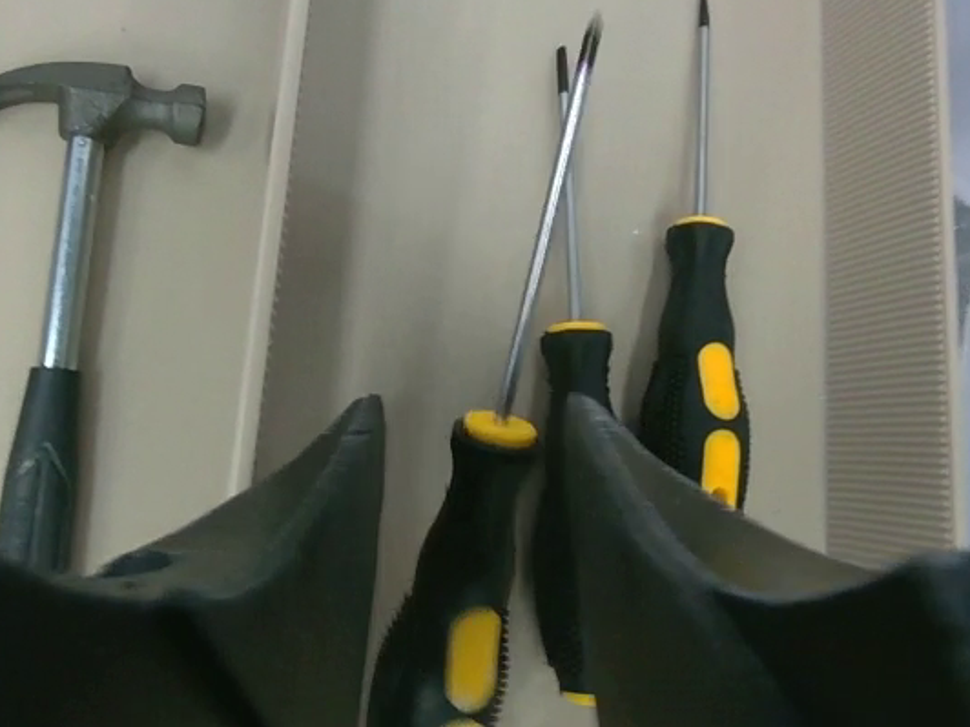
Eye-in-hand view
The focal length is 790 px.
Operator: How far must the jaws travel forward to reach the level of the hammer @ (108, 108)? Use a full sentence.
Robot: Along the tool axis, the hammer @ (108, 108) sits beyond the tool tip by 10.0cm.
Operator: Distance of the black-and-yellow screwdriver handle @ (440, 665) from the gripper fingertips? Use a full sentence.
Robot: The black-and-yellow screwdriver handle @ (440, 665) sits 4.6cm from the gripper's fingertips.
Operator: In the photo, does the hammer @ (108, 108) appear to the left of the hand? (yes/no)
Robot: yes
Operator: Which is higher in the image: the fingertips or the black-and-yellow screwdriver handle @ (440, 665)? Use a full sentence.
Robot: In the image, the fingertips appear higher than the black-and-yellow screwdriver handle @ (440, 665).
